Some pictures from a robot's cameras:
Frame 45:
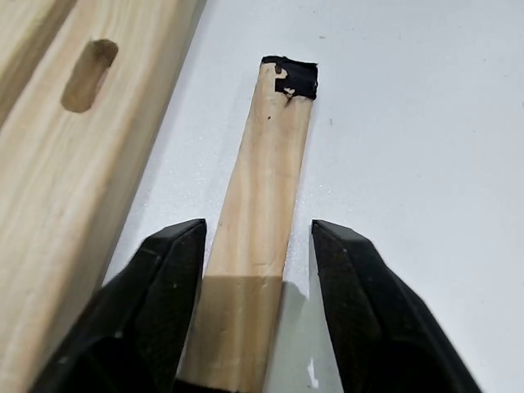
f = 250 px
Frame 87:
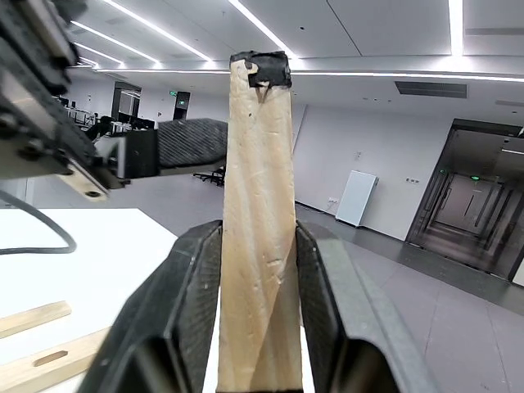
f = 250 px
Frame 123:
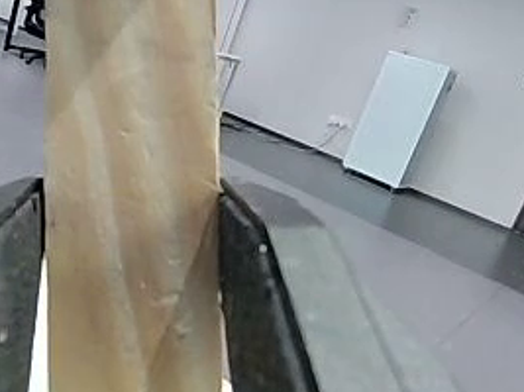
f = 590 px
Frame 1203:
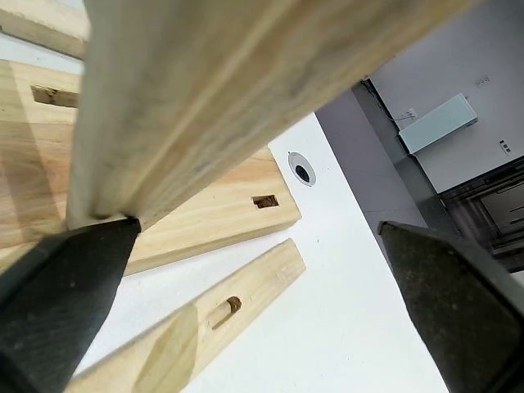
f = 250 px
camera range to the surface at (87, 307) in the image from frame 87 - 0.365m
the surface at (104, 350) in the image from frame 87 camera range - 0.049m
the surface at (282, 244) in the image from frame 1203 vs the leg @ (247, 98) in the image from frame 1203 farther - the surface at (282, 244) in the image from frame 1203
